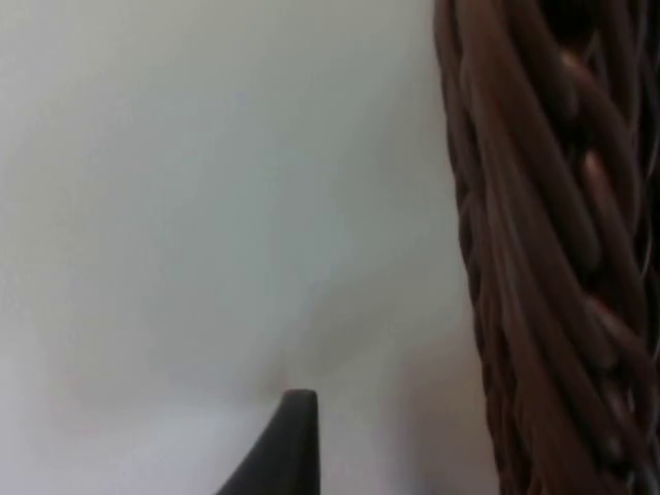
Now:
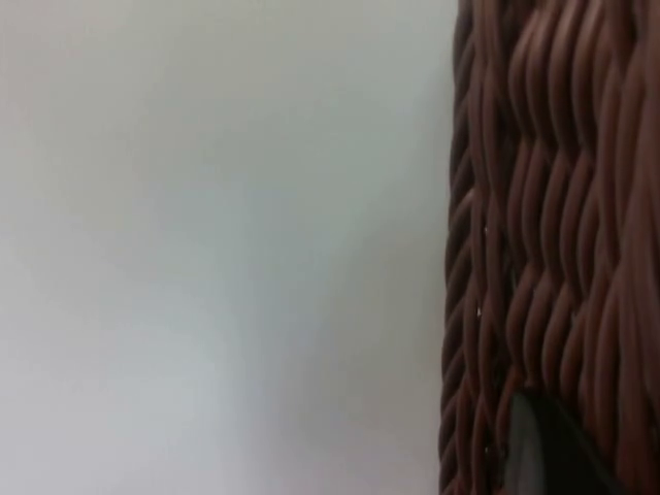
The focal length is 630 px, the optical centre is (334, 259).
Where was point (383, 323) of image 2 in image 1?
[429, 239]
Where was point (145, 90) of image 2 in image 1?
out of view
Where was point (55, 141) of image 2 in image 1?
out of view
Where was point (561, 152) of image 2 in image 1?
moved
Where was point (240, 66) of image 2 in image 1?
out of view
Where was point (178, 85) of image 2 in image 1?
out of view
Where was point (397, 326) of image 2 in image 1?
[452, 250]
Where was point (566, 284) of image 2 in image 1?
moved
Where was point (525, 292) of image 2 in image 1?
moved
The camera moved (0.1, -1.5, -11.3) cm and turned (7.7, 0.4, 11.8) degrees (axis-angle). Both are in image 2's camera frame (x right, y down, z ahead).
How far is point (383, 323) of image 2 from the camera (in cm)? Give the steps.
In image 1: (429, 239)
Lens distortion: small
With the camera's turn undone = (429, 239) rotated by (-7.7, -0.4, -11.8) degrees = (427, 305)
Shift in x = 427 − 383 = 44 px
Pixels from centre = 427 − 334 = 93 px
Depth = (focal length × move right − pixels from centre × move ahead) ÷ shift = (630 × 0.1 − 93 × (-11.3)) ÷ 44 = (63 − (-1050.9)) ÷ 44 = 1113.9 ÷ 44 = 25.3 cm
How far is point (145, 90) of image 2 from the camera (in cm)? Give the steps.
In image 1: out of view, so can't triangulate
Depth by eye ≈ 21.1 cm
